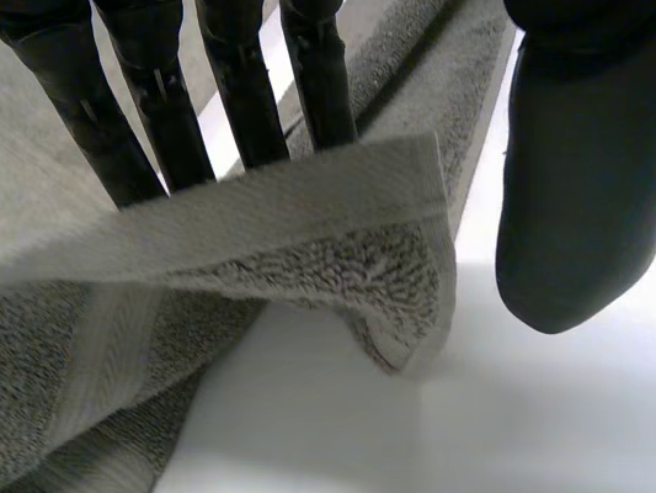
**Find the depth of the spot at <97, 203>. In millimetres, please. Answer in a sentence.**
Seen from the camera, the spot at <97, 203> lies at a depth of 662mm.

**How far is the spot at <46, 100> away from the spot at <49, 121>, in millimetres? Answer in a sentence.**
Measured point to point, the spot at <46, 100> and the spot at <49, 121> are 28mm apart.

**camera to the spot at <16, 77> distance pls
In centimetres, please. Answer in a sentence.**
The range from the camera to the spot at <16, 77> is 60.6cm.

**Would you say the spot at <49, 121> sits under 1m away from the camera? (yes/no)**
Yes.

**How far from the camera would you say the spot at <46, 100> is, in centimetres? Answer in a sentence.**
The spot at <46, 100> has a depth from the camera of 62.9cm.

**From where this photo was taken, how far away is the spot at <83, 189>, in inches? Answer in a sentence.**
From the viewpoint of this photo, the spot at <83, 189> is 25.6in away.

